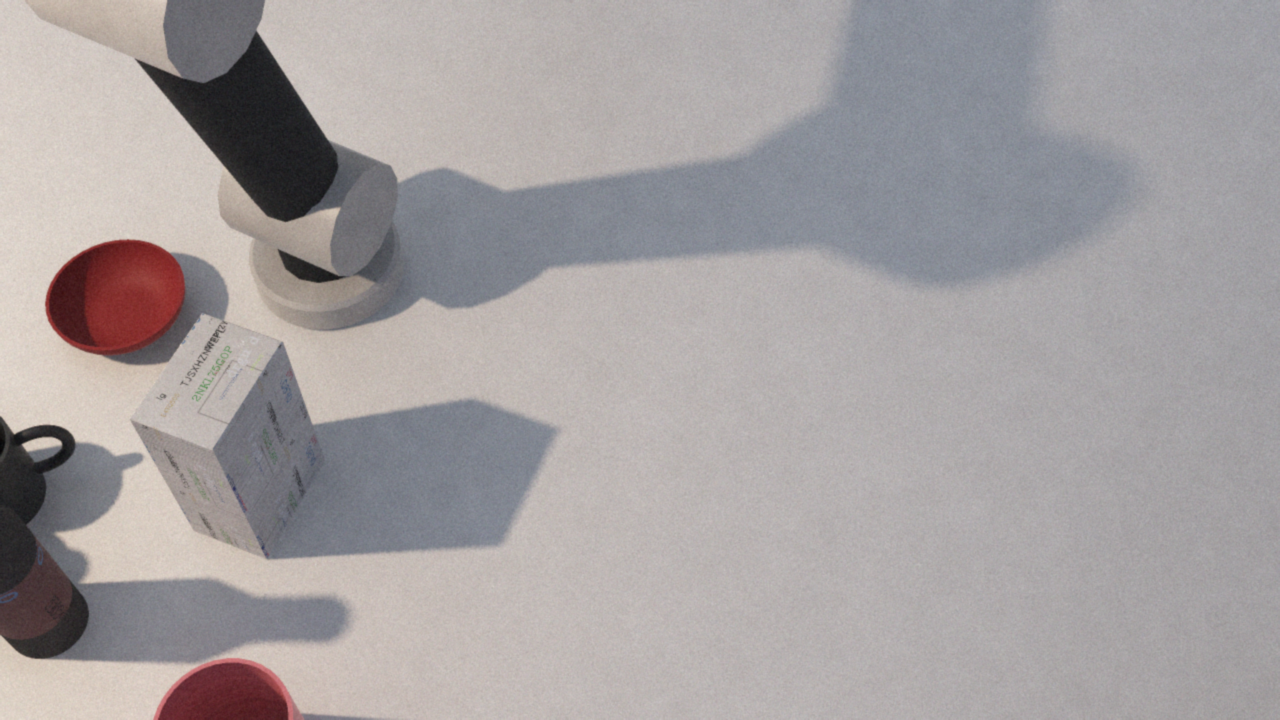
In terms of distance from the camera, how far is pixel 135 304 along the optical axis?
3.945 ft

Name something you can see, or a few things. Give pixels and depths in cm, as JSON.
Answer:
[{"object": "bowl", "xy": [116, 297], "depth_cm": 120.6}]

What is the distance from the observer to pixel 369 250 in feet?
3.811

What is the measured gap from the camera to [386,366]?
117.9cm

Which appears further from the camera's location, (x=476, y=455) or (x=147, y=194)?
(x=147, y=194)

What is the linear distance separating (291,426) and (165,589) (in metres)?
0.165

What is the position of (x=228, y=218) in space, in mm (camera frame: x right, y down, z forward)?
(-335, -115, 1129)

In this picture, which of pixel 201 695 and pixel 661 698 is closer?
pixel 201 695

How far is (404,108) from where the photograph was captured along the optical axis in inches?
52.64

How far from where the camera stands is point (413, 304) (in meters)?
1.214

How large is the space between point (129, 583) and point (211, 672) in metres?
0.178

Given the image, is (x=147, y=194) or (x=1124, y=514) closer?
(x=1124, y=514)

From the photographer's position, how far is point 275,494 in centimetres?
105.5

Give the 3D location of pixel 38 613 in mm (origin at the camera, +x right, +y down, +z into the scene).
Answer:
(-426, 180, 981)

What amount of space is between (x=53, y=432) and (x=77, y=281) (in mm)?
185

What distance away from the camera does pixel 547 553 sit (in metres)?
1.089

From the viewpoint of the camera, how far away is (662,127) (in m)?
1.331

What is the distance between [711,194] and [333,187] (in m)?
0.367
